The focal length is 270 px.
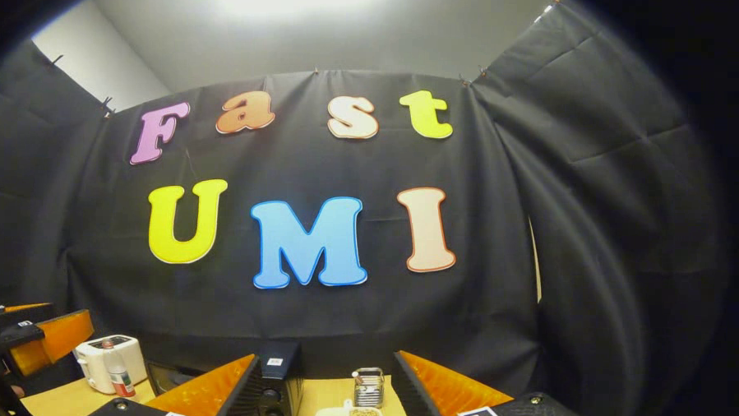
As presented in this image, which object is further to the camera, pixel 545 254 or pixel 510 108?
pixel 510 108

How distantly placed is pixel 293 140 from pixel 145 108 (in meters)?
0.896

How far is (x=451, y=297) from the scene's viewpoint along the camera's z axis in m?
0.794

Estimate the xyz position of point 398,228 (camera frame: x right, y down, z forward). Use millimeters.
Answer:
(94, 74, 850)

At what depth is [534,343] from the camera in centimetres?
71.9

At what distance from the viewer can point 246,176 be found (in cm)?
85.1

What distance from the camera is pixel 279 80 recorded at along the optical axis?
1.062 meters

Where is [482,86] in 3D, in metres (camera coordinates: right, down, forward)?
(0.584, -0.696, 1.095)

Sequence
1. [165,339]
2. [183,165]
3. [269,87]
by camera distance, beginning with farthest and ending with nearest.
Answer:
[269,87] → [183,165] → [165,339]

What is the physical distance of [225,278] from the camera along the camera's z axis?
72.8 centimetres

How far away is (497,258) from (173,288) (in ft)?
3.726

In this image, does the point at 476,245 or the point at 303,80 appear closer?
the point at 476,245

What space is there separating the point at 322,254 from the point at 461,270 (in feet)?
1.520

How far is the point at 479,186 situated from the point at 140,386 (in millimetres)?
1387

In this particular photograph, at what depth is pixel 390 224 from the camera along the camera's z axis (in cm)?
85.2

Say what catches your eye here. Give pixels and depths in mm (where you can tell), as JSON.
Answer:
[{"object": "oven", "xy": [280, 395], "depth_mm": 350}, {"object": "white toaster", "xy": [94, 366]}, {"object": "small wire holder", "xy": [368, 387]}]

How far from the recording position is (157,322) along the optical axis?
618mm

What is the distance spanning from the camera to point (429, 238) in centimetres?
85.0
